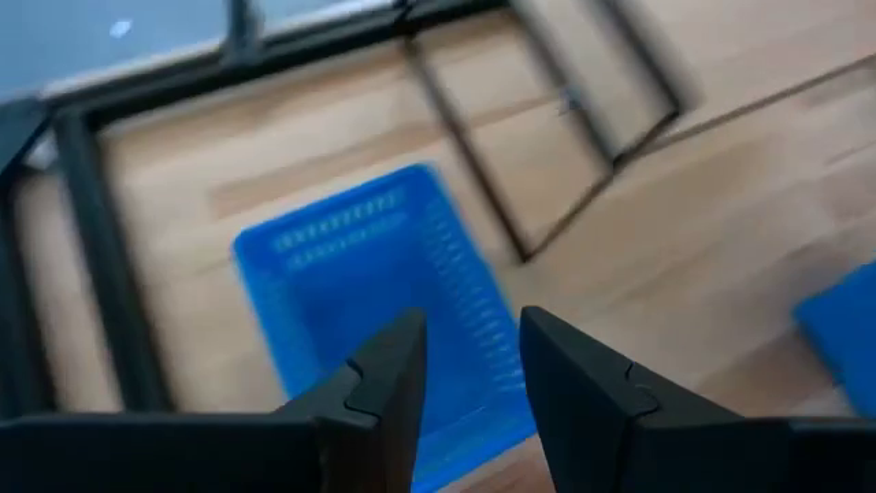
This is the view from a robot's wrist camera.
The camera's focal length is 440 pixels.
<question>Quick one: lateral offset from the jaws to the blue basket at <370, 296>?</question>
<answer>55 mm to the left</answer>
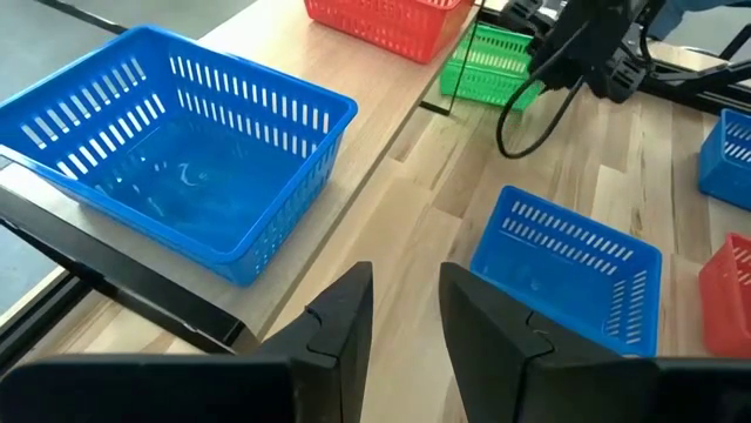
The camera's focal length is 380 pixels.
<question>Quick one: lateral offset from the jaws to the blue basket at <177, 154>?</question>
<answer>143 mm to the left</answer>
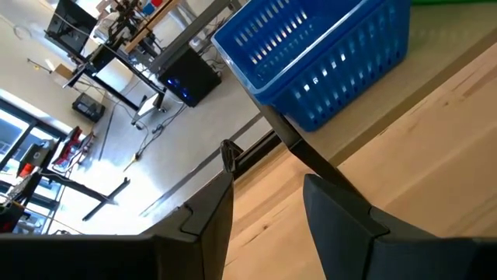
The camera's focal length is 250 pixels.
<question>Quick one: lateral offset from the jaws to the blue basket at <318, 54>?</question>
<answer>28 mm to the right</answer>
